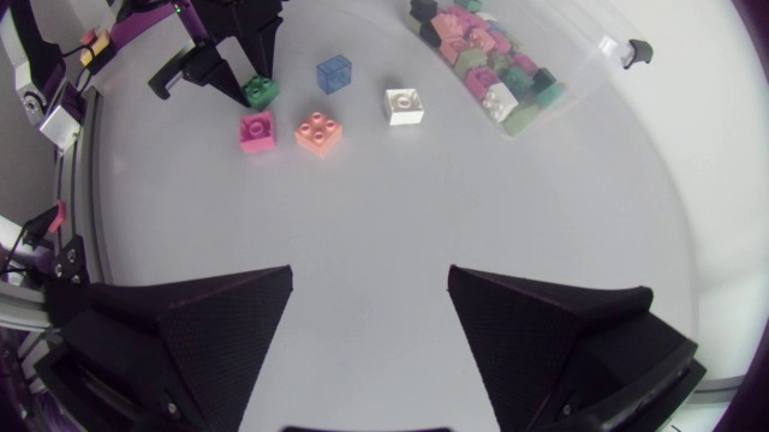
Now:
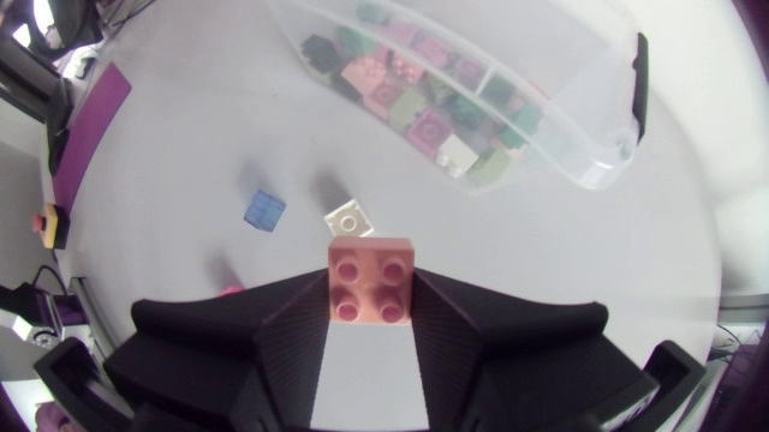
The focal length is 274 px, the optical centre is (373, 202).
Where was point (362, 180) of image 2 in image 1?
[420, 92]
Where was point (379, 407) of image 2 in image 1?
[352, 303]
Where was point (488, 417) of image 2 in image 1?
on the gripper
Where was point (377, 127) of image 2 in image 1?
[443, 69]
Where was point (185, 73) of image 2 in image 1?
out of view
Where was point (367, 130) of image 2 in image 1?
[435, 67]
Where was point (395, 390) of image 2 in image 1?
[380, 286]
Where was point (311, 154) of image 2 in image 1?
[386, 62]
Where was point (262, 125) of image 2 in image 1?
[352, 33]
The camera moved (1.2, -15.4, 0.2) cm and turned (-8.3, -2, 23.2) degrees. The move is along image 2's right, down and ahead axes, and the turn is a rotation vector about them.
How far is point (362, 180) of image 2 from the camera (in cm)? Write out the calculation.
Same point in image 1: (420, 92)
Lens distortion: too large to triangulate
Depth ~ 26.2 cm
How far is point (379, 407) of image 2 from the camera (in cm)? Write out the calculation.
Same point in image 1: (352, 303)
Lens distortion: too large to triangulate
Depth ~ 21.4 cm
